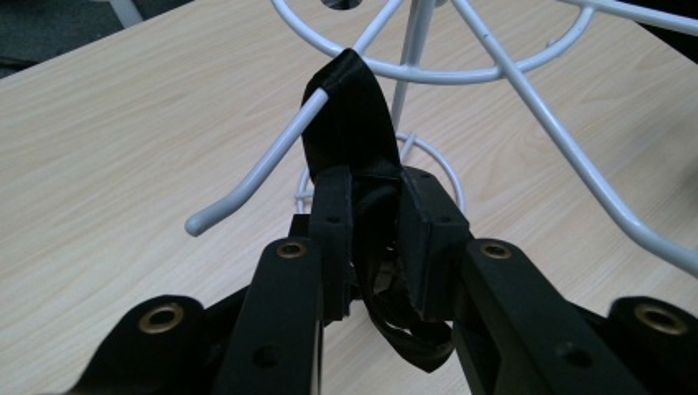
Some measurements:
Is the separation between pixel (88, 74) and the camera under 7 in? (Y/N)

N

Is the separation between pixel (568, 78) and the camera under 30 in? (Y/N)

Y

Is the separation between pixel (614, 275) and the camera under 6 in? (Y/N)

N

